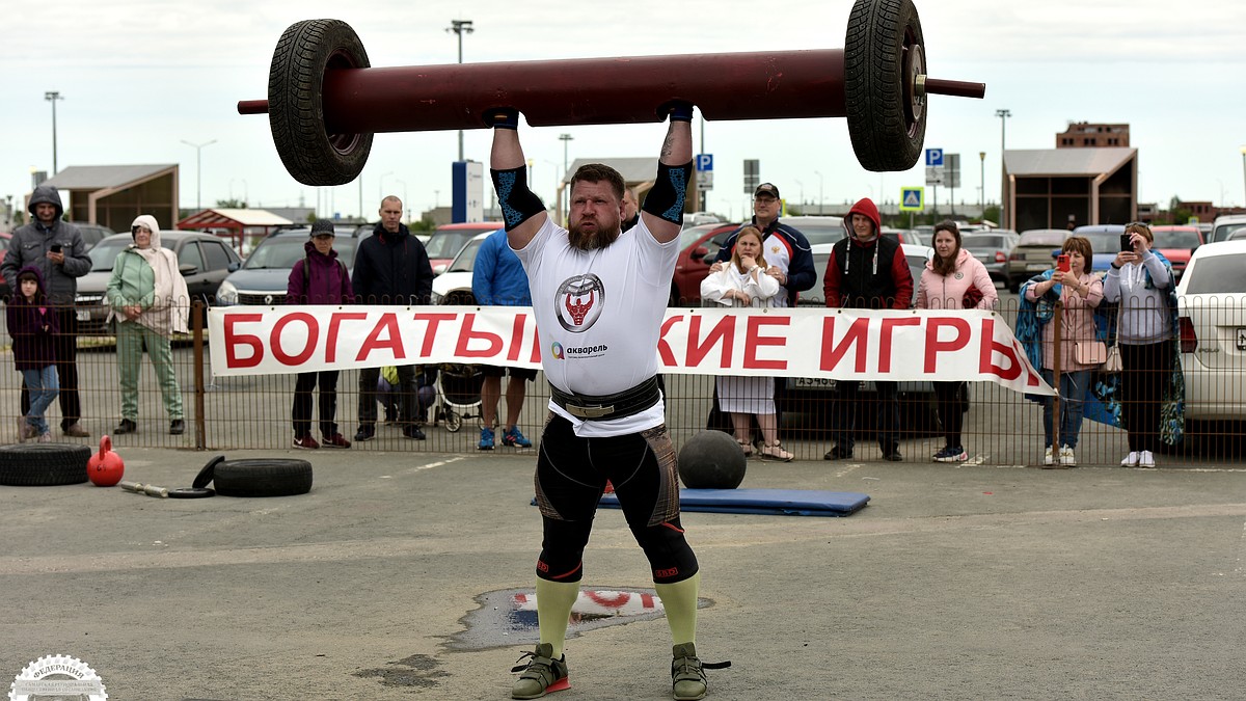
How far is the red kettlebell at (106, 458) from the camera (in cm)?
1079.7
